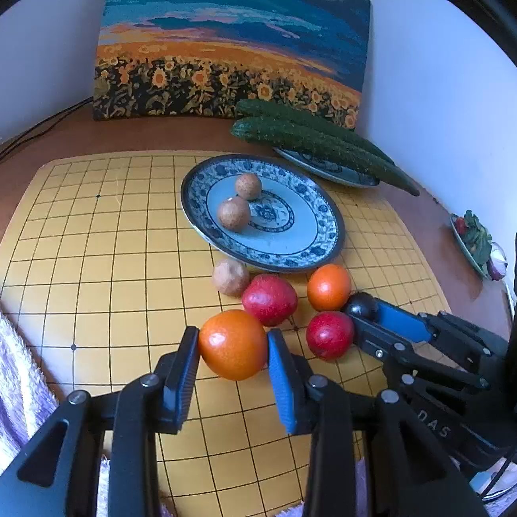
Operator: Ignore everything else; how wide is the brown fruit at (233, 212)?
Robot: 24 millimetres
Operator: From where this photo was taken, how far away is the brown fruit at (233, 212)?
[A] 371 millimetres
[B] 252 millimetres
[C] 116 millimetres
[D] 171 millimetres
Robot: [D] 171 millimetres
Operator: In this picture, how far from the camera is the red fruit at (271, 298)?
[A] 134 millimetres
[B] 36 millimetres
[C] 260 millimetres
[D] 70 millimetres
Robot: [A] 134 millimetres
